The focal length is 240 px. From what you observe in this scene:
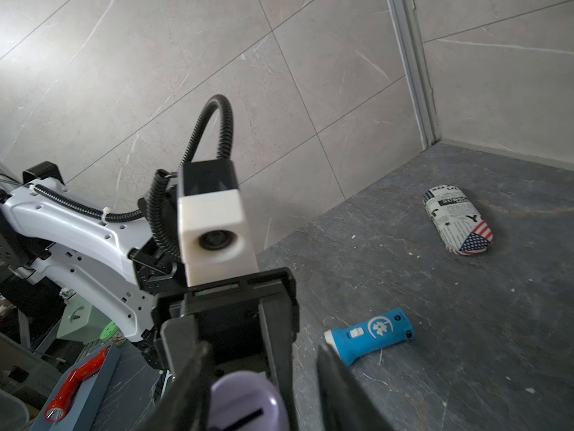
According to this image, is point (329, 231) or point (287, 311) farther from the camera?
point (329, 231)

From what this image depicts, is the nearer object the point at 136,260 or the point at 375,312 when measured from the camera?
the point at 136,260

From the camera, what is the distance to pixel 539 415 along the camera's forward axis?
0.804 ft

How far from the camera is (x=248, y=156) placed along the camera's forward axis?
25.95 inches

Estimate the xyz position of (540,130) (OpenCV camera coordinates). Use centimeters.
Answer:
(44.9, -14.0, 46.6)

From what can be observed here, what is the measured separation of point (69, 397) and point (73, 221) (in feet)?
1.952

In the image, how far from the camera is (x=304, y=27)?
1.879 ft

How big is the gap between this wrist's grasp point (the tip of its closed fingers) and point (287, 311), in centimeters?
6.3

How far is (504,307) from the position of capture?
321 millimetres

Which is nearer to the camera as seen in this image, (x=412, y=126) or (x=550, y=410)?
(x=550, y=410)

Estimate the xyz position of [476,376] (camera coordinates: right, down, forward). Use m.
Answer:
(0.208, 0.167, 0.284)

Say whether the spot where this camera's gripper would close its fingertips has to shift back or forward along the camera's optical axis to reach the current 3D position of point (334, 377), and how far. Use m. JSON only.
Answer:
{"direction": "back", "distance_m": 0.019}

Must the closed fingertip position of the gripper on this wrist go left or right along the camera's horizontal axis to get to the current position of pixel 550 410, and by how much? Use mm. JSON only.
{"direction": "right", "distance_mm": 250}

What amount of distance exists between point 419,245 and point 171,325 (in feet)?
1.421

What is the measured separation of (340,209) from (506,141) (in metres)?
0.358

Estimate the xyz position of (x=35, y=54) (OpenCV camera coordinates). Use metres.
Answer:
(-0.542, -0.325, 0.479)

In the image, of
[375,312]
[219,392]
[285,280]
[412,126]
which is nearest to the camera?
[219,392]

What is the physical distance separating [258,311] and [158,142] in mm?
584

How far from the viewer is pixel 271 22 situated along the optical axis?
554 millimetres

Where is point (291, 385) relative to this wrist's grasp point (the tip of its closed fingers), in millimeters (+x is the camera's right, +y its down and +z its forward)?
(9, 33, 33)

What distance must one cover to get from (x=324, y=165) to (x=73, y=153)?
2.159 ft

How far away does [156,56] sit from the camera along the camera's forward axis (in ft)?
1.736

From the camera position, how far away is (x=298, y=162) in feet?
2.280

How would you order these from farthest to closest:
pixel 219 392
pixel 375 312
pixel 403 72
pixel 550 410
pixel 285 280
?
pixel 403 72, pixel 375 312, pixel 550 410, pixel 285 280, pixel 219 392

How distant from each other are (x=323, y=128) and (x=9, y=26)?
72.0 centimetres

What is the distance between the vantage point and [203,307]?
15.5 cm

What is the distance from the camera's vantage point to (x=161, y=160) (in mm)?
615
